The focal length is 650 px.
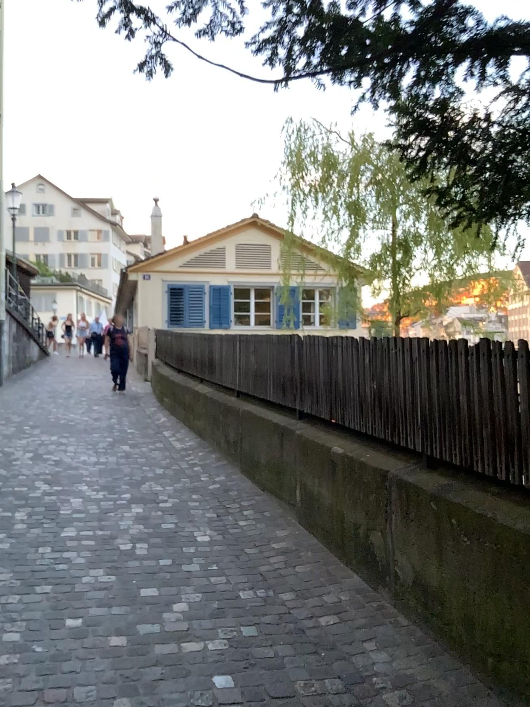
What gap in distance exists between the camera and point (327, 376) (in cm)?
449

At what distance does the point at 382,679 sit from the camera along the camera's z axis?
2.71 meters

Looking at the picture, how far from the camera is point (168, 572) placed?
3.71 m

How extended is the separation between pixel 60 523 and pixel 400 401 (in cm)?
245

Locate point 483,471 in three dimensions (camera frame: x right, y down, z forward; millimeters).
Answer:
(938, 508, 2834)

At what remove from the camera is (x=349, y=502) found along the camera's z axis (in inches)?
154

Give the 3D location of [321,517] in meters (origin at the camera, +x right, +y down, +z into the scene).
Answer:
(0.37, 1.08, 4.33)

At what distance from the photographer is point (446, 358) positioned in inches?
122

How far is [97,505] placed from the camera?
16.0ft

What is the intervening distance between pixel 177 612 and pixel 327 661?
31.5 inches

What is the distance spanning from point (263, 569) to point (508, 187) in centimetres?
251

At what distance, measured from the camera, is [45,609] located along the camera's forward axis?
3185 mm

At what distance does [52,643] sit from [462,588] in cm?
178

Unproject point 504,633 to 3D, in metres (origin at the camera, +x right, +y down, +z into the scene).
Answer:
(0.90, 1.06, 2.51)

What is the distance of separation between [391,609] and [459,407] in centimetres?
110

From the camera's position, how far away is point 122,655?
9.21 ft

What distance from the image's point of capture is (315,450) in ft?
14.8

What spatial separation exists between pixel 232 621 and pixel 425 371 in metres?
1.53
